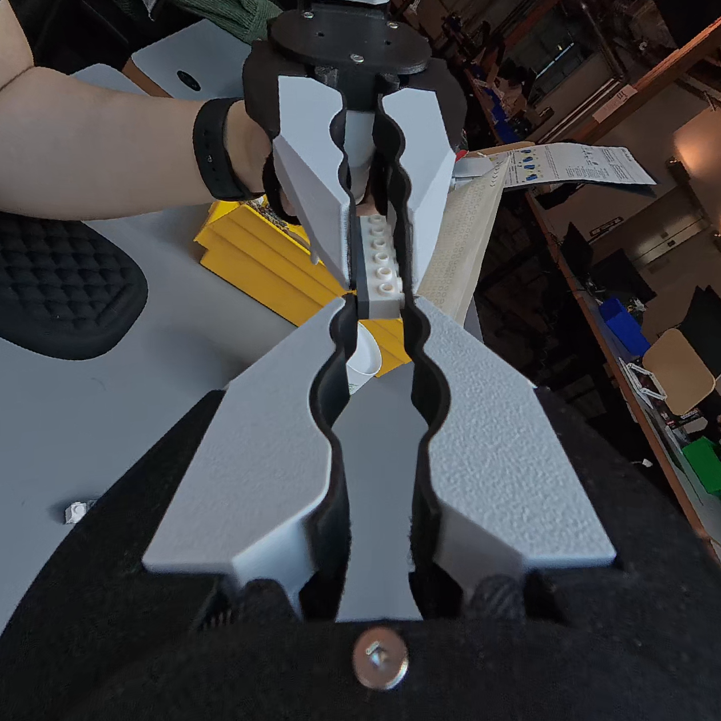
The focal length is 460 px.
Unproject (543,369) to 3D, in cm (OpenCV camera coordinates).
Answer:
(108.0, 4.7, 264.5)

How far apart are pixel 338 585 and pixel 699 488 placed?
6.181ft

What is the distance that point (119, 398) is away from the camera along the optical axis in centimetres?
36.9

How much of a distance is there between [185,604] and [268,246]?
441 millimetres

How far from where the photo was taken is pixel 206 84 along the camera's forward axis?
69.8 cm

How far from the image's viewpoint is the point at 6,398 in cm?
31.8

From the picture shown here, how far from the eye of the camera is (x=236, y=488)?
3.02 inches

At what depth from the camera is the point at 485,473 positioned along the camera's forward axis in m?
0.08

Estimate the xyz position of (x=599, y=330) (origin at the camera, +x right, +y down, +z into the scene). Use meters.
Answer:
(1.087, -0.139, 2.018)

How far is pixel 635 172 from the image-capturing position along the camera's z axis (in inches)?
39.02

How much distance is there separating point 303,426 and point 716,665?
0.217 feet

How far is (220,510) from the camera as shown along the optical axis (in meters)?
0.07

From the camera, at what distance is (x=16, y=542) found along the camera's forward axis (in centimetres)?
28.4

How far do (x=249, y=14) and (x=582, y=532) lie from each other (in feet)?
3.52

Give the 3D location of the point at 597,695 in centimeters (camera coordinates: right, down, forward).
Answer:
(2.4, 3.4, 4.8)

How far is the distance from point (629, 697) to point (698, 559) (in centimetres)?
2.5

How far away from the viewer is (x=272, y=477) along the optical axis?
7.8 cm
